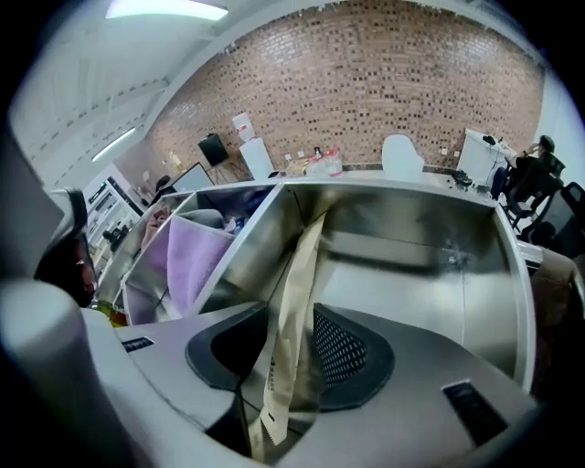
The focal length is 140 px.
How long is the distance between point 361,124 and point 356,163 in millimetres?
720

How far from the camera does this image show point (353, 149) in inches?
84.08

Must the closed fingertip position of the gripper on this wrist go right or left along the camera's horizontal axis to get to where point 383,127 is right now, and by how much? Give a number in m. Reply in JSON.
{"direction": "right", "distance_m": 1.544}

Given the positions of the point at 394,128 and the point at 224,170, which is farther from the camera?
the point at 224,170

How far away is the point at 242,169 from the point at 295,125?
1717mm

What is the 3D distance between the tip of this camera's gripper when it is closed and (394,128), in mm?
2905

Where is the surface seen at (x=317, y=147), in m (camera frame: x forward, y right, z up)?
(2.150, 0.496, 1.574)

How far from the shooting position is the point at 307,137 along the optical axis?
221.8 cm

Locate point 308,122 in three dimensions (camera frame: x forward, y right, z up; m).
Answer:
(1.984, 0.333, 2.008)

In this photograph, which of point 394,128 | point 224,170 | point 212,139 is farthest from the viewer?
point 224,170

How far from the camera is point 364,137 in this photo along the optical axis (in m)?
1.896

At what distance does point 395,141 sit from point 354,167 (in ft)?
3.000

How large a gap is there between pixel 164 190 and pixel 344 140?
274.1cm

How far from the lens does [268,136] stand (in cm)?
239.2

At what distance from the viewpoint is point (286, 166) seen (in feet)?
9.345

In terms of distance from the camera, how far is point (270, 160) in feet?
9.074

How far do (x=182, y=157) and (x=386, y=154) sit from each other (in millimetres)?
5260

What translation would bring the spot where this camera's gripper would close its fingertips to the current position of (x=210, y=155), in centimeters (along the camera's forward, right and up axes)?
(236.1, -167.5, 179.3)

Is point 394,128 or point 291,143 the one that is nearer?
point 394,128

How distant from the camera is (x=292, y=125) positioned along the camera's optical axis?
2.111m

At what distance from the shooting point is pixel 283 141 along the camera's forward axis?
2.394 m

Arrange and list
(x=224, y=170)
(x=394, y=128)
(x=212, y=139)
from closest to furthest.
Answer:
(x=394, y=128)
(x=212, y=139)
(x=224, y=170)

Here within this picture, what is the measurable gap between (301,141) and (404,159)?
1797 millimetres

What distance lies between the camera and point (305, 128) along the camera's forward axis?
208.9 centimetres

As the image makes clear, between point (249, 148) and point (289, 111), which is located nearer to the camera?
point (289, 111)

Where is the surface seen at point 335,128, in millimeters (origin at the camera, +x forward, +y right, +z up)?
(1944, 782, 1866)
